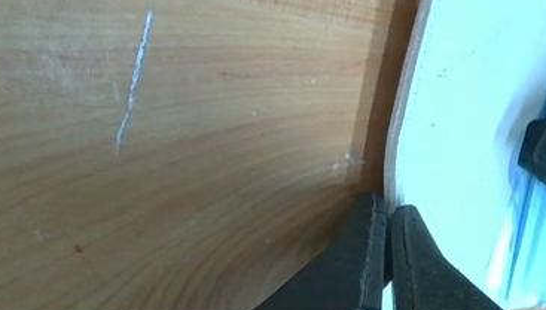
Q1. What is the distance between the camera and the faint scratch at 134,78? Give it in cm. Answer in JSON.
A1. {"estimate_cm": 10.8}

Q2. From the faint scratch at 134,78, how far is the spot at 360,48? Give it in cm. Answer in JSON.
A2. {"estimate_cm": 5.0}

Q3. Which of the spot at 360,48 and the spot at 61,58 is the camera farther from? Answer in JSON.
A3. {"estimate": "spot at 360,48"}

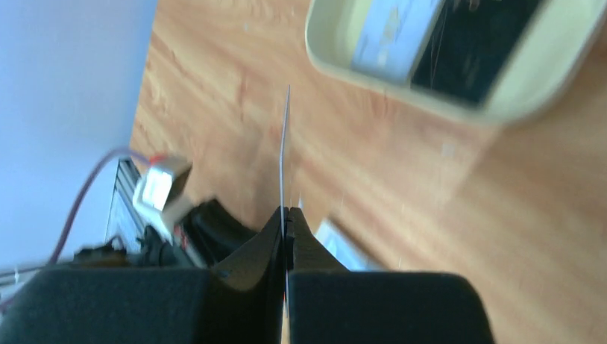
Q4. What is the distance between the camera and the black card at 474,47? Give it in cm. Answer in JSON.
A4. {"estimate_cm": 21.2}

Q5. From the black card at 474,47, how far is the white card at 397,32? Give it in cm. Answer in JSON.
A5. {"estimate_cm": 6.1}

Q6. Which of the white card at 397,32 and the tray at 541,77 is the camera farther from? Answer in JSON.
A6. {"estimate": "white card"}

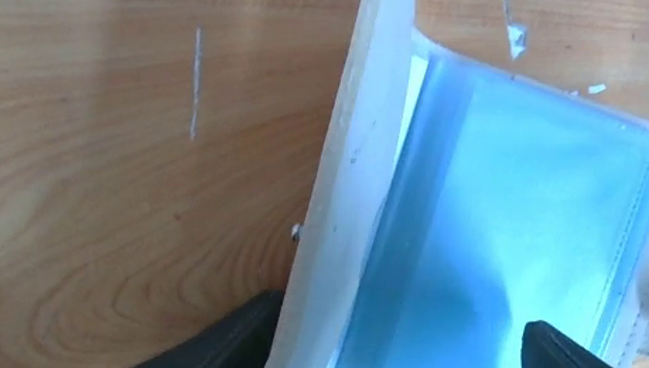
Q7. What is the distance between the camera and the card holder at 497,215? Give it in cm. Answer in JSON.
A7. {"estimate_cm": 15.1}

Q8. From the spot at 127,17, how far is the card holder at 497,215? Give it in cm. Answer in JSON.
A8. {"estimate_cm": 9.4}

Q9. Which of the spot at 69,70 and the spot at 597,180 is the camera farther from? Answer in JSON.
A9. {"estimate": "spot at 597,180"}

